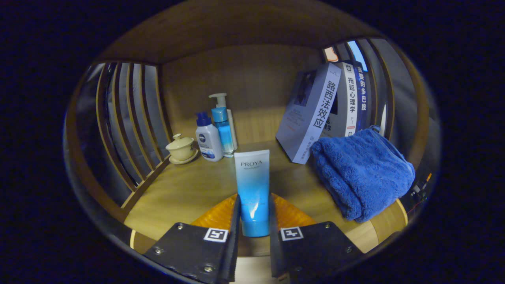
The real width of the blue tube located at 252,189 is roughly 3.3 centimetres.
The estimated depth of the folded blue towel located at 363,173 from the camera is 11.9 centimetres.
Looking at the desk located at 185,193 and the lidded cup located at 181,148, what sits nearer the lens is the desk.
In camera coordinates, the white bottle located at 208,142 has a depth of 28.8 centimetres.
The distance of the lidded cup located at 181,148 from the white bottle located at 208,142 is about 7.9 centimetres.
